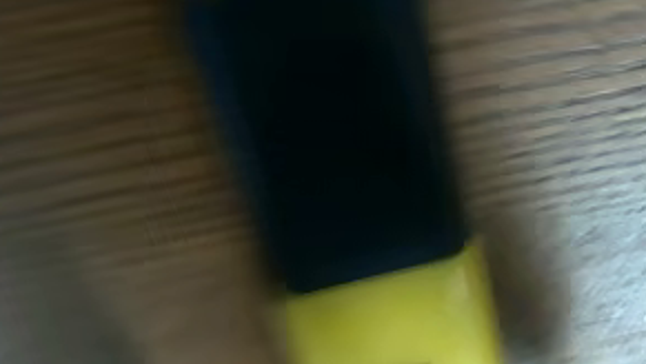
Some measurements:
depth of the point at x=72, y=185
Report lengths in metres. Leave out the unit. 0.092
depth of the point at x=447, y=207
Report lengths in metres. Leave out the unit. 0.077
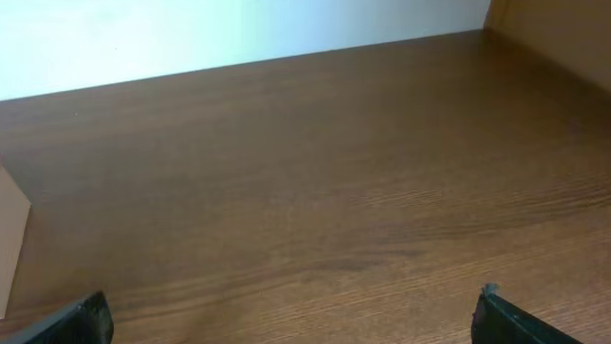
depth of the point at x=296, y=34
Report lengths in metres. Leave out the unit. 0.605
depth of the point at x=306, y=3
Report lengths in metres. Leave out the unit. 0.579
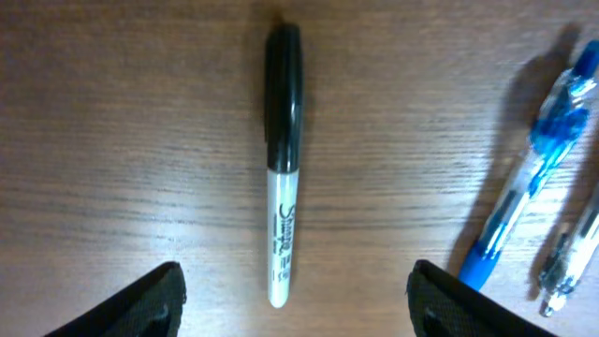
depth of the point at x=137, y=162
Report lengths in metres. Leave out the unit. 0.127
depth of the point at x=228, y=224
Report lengths in metres. Leave out the unit. 0.143
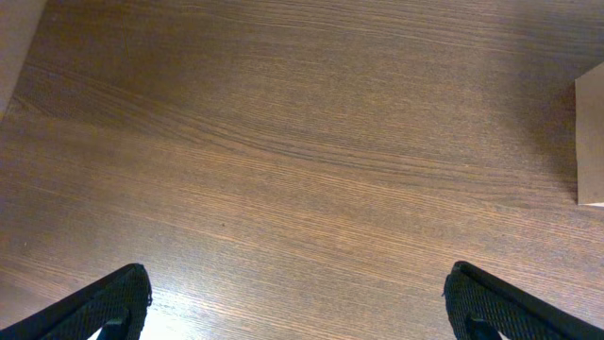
depth of the point at x=216, y=120
Report lengths in metres. Leave out the unit. 0.377
depth of the point at x=43, y=35
Report lengths in metres. Leave out the unit. 0.447
